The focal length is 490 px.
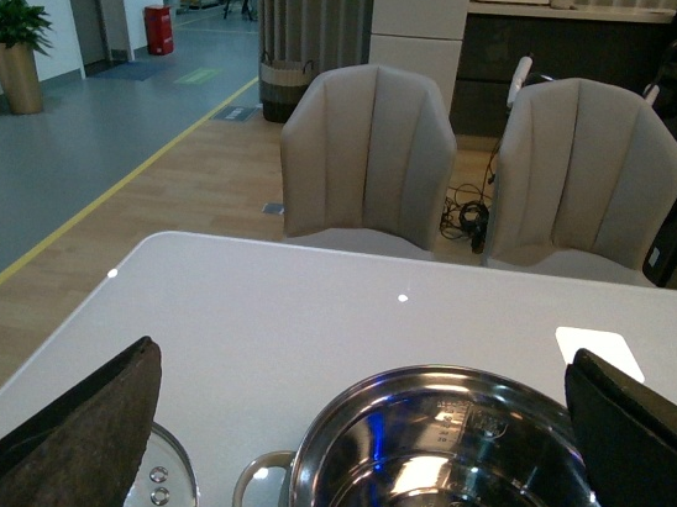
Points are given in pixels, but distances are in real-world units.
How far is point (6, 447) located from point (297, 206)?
54.70 inches

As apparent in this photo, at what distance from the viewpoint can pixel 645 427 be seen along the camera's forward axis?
8.1 centimetres

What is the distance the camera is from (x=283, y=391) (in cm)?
56.8

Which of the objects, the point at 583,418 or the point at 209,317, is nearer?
the point at 583,418

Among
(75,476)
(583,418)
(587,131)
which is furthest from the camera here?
(587,131)

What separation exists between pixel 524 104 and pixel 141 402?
1.374 meters

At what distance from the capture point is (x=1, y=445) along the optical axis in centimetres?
6.6

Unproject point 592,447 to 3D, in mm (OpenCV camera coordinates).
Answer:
(47, 36, 93)

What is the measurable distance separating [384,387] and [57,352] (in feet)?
1.449

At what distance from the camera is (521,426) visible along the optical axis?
1.259 feet

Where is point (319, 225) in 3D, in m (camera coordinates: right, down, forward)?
(-0.060, -0.086, 1.514)

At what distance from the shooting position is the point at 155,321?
66.2cm

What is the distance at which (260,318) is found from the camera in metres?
0.679

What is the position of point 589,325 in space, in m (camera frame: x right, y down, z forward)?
(0.349, 0.100, 0.698)

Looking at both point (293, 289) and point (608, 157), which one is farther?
point (608, 157)

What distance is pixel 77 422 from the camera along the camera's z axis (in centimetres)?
7.1

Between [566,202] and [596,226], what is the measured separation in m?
0.108

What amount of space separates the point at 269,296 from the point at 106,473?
647 millimetres

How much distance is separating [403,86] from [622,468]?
53.08 inches

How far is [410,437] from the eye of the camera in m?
0.399

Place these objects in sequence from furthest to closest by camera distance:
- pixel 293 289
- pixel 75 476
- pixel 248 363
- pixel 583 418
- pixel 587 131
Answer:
pixel 587 131 → pixel 293 289 → pixel 248 363 → pixel 583 418 → pixel 75 476

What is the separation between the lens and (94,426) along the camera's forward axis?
0.073 metres

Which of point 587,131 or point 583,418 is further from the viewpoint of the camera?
point 587,131
